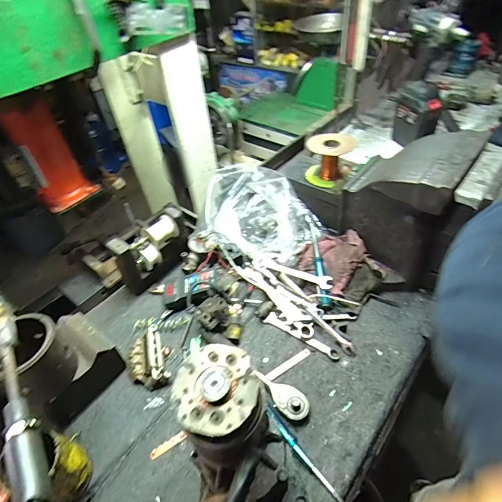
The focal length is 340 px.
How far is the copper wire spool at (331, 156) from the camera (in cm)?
72.9
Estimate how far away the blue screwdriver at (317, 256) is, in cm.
71.4
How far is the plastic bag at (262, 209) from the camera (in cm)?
79.5
